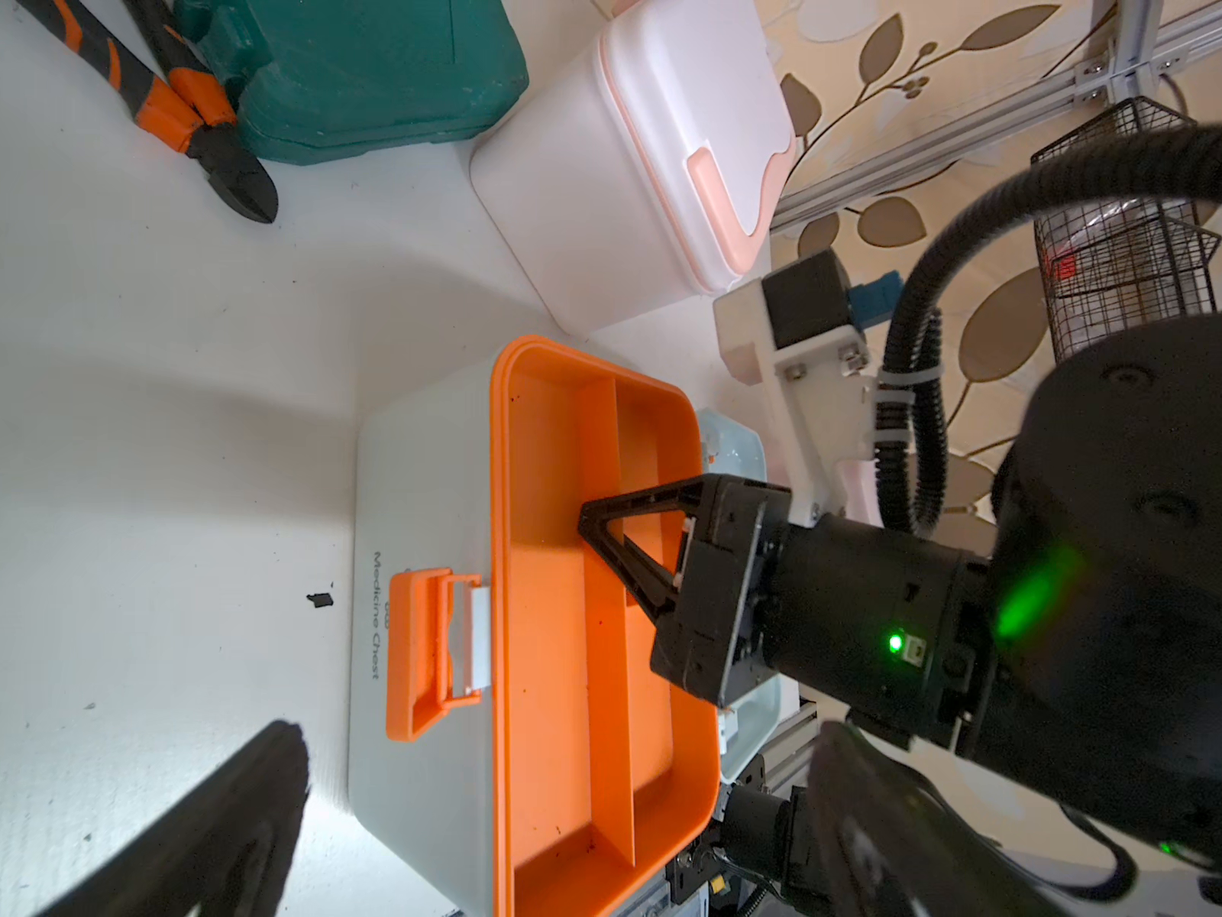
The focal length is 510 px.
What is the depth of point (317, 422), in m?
0.268
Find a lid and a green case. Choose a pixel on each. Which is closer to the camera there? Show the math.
Lid: pixel (686, 62), depth ≈ 28.0 cm
Green case: pixel (344, 78), depth ≈ 24.2 cm
Depths: 24.2 < 28.0
Answer: green case
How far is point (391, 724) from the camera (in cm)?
15.8
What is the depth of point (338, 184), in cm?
29.2
